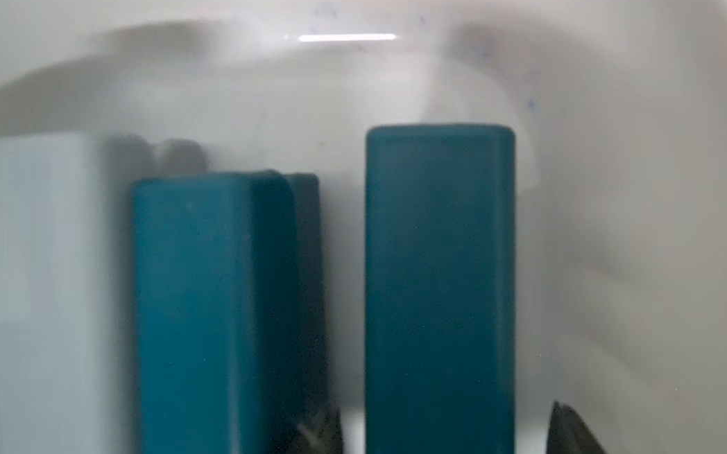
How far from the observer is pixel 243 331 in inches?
3.55

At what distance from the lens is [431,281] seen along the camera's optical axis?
0.274 feet

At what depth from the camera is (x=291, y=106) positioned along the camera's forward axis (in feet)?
0.387

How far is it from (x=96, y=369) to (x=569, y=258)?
0.324 ft

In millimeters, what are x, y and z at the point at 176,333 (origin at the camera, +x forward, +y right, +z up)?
(93, -32, -17)

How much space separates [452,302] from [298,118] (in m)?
0.060

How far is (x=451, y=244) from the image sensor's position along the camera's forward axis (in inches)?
3.24

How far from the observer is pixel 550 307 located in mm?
111

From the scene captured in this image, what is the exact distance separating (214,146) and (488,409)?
0.086 metres

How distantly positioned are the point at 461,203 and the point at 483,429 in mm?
37

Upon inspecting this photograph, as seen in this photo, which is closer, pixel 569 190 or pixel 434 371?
pixel 434 371

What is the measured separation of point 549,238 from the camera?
109mm

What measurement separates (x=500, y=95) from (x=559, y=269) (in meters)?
0.042

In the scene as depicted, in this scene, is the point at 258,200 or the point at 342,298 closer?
the point at 258,200

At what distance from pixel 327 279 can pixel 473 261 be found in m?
0.050

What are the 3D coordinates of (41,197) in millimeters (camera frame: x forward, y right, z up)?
(95, -57, 6)

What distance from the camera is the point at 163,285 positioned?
9.3 centimetres

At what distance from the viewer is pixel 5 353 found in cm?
10.1

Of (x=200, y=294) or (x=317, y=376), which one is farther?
(x=317, y=376)

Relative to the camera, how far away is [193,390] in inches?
3.66

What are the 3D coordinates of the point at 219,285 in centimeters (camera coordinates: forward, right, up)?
(8.9, -2.4, -0.9)
